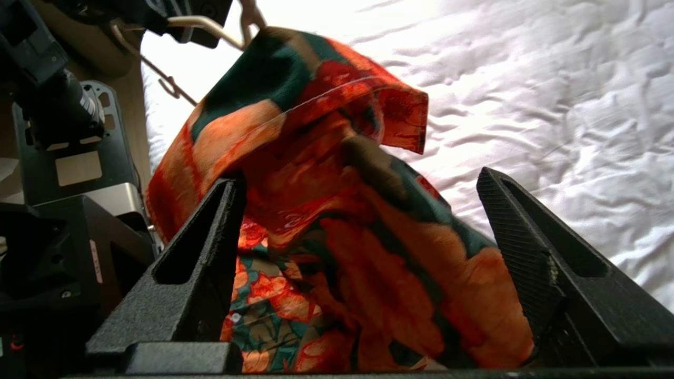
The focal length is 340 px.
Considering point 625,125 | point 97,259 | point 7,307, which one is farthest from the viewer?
point 625,125

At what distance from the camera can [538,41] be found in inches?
25.07

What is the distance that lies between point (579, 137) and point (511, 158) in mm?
128

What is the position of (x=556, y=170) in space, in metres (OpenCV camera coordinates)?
(0.361, -0.033, 0.564)

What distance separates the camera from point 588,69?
0.61 metres

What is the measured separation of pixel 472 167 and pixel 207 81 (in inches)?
19.69

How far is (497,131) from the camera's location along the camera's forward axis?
588 millimetres

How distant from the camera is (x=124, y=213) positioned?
1.733 feet

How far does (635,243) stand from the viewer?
519 millimetres

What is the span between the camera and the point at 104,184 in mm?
548

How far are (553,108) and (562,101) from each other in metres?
0.02

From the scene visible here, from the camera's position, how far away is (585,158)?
569 mm

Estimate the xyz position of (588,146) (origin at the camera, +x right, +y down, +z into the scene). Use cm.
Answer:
(42.4, -7.5, 57.5)

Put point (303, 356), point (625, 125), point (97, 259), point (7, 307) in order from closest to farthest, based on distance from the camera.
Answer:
point (7, 307), point (97, 259), point (303, 356), point (625, 125)

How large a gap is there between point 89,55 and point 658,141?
5.638 feet

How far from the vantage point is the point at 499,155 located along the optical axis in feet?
1.88

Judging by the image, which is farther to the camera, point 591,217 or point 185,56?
point 185,56

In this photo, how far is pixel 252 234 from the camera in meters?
0.53

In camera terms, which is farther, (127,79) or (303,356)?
(127,79)

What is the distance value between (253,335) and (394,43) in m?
0.56

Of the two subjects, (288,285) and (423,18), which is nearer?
(288,285)

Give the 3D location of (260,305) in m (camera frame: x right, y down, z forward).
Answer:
(-0.114, 0.166, 0.489)

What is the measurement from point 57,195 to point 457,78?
70.2 cm
